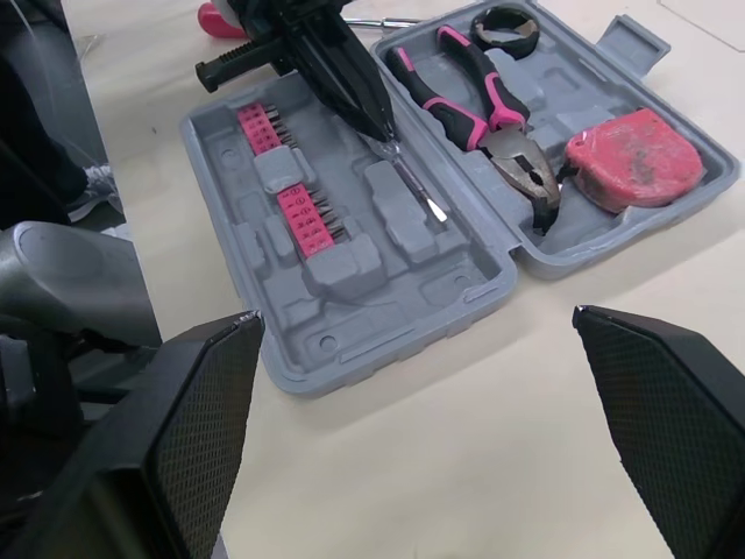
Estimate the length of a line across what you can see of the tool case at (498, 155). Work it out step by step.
Actual size: about 25.0 cm
Edges: (228, 265), (652, 93)
Apparent size = sqrt((652 - 228)^2 + (265 - 93)^2) = 458 px
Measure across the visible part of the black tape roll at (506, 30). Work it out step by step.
Actual size: about 4.5 cm
Edges: (473, 21), (538, 40)
Apparent size = sqrt((538 - 473)^2 + (40 - 21)^2) = 68 px
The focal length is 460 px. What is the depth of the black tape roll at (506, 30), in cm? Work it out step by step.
Depth = focal length * actual size / apparent size = 460 * 4.5 / 68 = 30.4 cm
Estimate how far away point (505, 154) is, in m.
0.250
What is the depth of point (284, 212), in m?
0.240
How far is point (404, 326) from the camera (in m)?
0.199
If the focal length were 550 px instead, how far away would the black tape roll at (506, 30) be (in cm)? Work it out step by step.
Depth = focal length * actual size / apparent size = 550 * 4.5 / 68 = 36.4 cm
